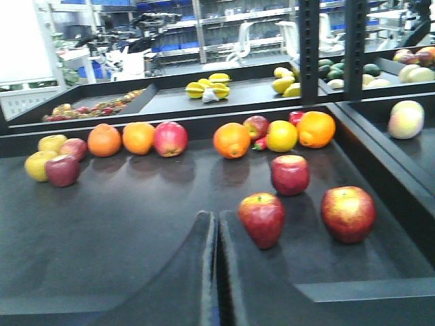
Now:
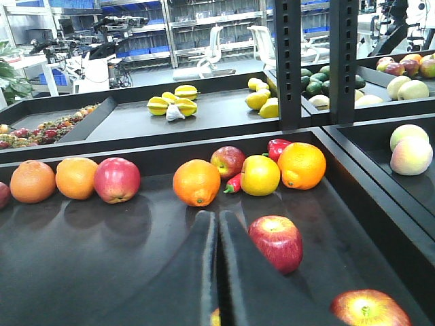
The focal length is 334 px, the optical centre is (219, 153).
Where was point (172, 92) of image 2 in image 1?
[208, 79]
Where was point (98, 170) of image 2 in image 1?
[156, 130]
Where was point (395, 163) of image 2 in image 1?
[391, 128]
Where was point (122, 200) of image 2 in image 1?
[173, 154]
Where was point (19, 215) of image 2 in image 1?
[95, 164]
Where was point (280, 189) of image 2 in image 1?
[297, 148]
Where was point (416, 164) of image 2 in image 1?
[408, 128]
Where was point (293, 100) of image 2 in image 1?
[311, 80]
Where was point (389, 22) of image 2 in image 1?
[414, 18]
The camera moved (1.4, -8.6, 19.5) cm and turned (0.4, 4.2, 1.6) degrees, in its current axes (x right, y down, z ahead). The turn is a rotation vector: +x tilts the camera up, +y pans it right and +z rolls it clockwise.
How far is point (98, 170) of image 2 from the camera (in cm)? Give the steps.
In image 1: (156, 130)
Lens distortion: small
Corrected for the turn = (156, 130) rotated by (-0.4, -4.2, -1.6) degrees = (130, 134)
Shift in y = 134 - 170 = -36 px
Pixels from centre = 134 - 153 = -19 px
Depth = (focal length * move down - pixels from centre * move ahead) / shift = (334 * (-8.6) - (-19) * 19.5) / (-36) = (-2872.4 - (-370.5)) / (-36) = -2501.9 / (-36) = 69.5 cm
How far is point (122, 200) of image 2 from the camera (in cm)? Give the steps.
In image 1: (173, 154)
Lens distortion: small
Corrected for the turn = (173, 154) rotated by (-0.4, -4.2, -1.6) degrees = (148, 158)
Shift in y = 158 - 200 = -42 px
Pixels from centre = 158 - 153 = 5 px
Depth = (focal length * move down - pixels from centre * move ahead) / shift = (334 * (-8.6) - 5 * 19.5) / (-42) = (-2872.4 - 97.5) / (-42) = -2969.9 / (-42) = 70.7 cm
